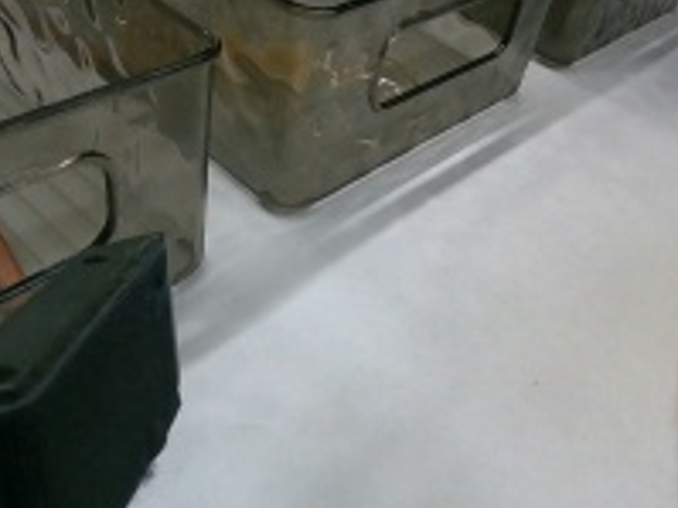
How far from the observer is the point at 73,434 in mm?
72

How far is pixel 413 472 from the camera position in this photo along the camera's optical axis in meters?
0.191

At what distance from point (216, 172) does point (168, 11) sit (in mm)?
82

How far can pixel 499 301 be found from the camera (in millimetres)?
238

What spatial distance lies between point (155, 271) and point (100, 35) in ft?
0.476

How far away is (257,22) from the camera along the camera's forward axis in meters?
0.212

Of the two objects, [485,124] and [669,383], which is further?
[485,124]

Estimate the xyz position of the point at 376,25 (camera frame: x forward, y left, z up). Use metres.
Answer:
(0.220, -0.012, 0.069)

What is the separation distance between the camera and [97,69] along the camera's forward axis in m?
0.225

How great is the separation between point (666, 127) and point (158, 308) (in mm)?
305

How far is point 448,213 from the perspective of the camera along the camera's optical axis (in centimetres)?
26.6

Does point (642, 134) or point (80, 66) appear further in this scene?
point (642, 134)

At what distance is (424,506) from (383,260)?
8.5 cm

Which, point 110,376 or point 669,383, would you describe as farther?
point 669,383

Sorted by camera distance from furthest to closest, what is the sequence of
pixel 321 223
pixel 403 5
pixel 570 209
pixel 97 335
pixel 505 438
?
1. pixel 570 209
2. pixel 321 223
3. pixel 403 5
4. pixel 505 438
5. pixel 97 335

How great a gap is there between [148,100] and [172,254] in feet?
0.190

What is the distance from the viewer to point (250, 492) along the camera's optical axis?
0.595ft

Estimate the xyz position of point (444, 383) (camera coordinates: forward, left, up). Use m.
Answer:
(0.212, -0.030, -0.037)

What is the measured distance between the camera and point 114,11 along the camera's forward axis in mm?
205

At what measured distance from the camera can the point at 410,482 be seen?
189mm

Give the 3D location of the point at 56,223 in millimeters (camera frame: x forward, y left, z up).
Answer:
(233, 86, 10)

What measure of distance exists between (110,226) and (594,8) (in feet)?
0.849

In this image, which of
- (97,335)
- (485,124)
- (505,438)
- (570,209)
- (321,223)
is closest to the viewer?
(97,335)
